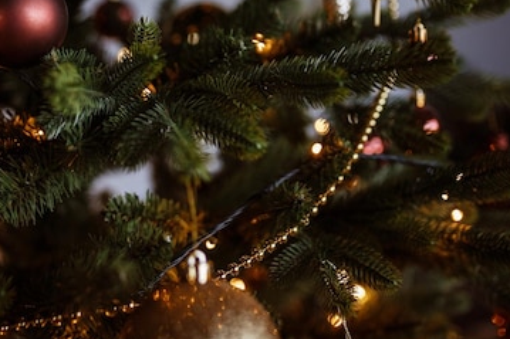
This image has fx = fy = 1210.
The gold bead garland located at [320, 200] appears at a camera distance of 33.3 inches.
